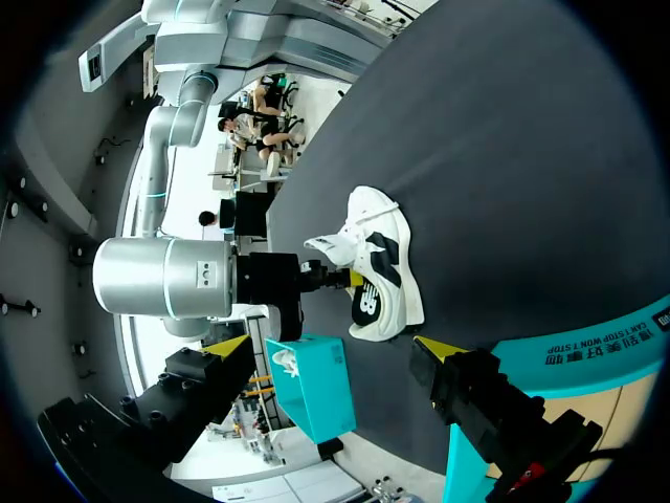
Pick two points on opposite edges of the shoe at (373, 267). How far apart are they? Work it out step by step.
Real span ≈ 21.2 cm
Edge pixels: (347, 217), (404, 327)
Span in pixels = √((404 - 347)² + (327 - 217)²) = 124 px
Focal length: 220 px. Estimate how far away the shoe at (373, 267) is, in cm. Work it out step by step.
Depth = focal length × real span / span in pixels = 220 × 21.2 / 124 = 37.6 cm
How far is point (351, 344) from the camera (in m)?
0.539
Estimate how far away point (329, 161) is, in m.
0.605
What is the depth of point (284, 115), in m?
3.186
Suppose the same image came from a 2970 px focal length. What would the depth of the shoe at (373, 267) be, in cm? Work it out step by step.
Depth = focal length × real span / span in pixels = 2970 × 21.2 / 124 = 507.8 cm
